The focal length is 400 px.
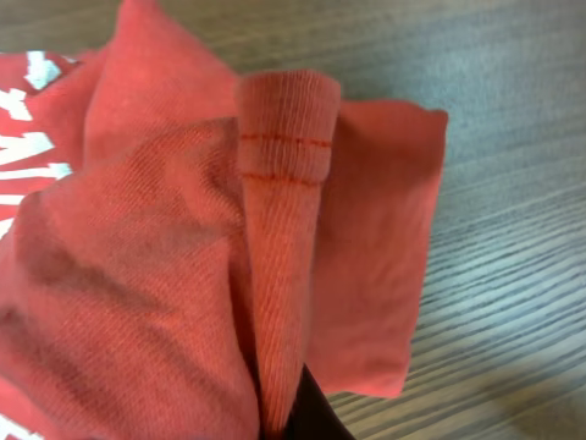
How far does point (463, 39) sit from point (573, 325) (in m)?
0.208

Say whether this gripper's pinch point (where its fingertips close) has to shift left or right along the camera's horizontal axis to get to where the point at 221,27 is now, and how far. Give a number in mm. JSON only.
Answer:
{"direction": "left", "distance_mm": 27}

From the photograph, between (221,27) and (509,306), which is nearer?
(221,27)

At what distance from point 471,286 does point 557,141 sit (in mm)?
105

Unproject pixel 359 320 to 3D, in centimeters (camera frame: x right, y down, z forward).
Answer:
(3.4, 5.1, 20.5)

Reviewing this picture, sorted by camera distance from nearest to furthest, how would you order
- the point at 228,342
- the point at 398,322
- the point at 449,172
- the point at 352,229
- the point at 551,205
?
the point at 228,342 < the point at 352,229 < the point at 398,322 < the point at 449,172 < the point at 551,205

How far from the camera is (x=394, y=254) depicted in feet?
0.657

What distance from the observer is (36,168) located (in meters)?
0.160

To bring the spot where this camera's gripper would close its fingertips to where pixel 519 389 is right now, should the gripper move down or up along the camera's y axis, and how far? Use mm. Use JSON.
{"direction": "down", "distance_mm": 83}

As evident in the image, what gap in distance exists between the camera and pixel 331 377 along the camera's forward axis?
0.686ft

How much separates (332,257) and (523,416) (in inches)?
8.33

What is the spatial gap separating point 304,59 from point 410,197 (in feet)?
0.295

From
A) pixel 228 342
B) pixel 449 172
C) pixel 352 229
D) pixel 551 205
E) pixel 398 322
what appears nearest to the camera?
pixel 228 342

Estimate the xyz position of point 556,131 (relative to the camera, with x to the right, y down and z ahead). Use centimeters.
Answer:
(16.3, -5.5, 25.8)

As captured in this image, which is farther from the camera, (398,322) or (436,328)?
(436,328)

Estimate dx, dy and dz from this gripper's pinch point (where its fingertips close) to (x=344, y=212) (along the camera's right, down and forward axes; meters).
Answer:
(0.032, -0.038, 0.089)

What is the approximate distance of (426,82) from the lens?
229 mm

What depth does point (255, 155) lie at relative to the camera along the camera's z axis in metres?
0.073

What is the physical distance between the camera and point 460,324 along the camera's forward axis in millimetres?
261

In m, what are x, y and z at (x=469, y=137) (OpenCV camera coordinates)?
(0.104, -0.049, 0.242)

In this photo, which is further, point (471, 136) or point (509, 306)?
point (509, 306)

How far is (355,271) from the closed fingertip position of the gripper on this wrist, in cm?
10.7

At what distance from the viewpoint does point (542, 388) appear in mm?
288

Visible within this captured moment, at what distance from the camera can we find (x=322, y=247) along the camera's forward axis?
0.606ft

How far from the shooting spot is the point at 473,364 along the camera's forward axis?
269mm

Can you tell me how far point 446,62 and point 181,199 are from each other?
0.668 feet

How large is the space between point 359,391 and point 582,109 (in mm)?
222
